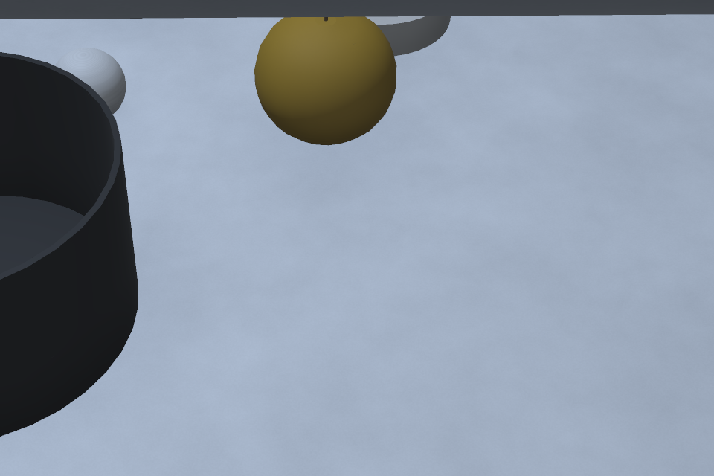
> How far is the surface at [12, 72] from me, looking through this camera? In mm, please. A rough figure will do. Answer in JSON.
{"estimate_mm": 590}
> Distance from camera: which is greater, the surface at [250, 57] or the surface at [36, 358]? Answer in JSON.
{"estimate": "surface at [250, 57]"}
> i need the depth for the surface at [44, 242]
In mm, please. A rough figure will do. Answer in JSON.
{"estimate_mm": 621}
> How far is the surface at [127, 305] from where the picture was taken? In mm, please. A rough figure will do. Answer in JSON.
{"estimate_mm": 570}
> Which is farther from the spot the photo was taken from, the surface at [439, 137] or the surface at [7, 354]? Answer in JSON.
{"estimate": "surface at [439, 137]"}
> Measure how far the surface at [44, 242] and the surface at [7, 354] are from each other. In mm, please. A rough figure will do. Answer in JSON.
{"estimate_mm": 126}
